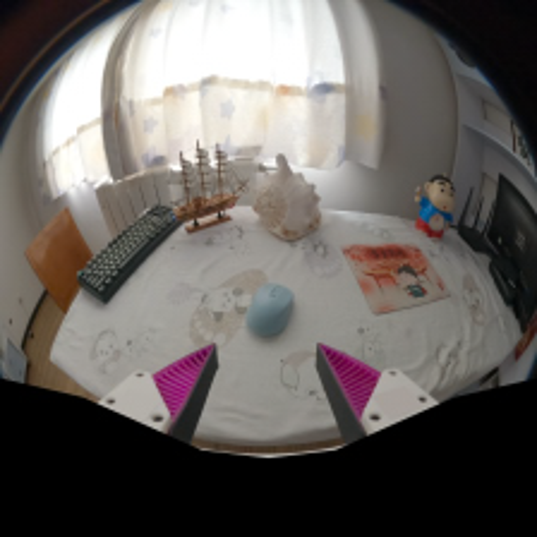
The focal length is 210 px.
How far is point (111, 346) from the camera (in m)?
0.263
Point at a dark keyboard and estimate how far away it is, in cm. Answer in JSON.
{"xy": [106, 272], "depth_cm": 34.5}
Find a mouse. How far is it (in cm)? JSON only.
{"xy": [269, 312], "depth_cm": 30.5}
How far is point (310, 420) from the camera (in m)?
0.213
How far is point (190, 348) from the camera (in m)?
0.288
